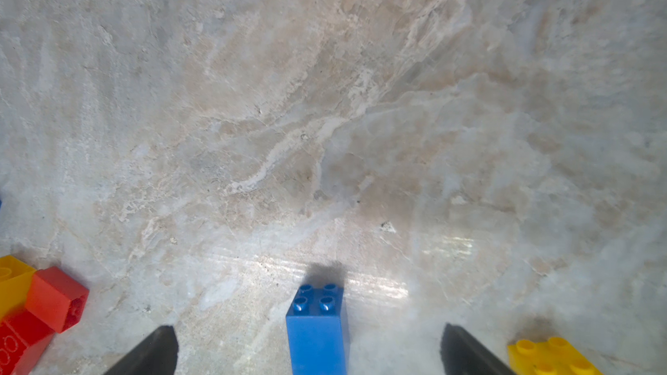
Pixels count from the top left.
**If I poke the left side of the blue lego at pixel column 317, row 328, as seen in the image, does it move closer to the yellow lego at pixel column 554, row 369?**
yes

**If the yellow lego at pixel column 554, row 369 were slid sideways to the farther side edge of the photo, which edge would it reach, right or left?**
left

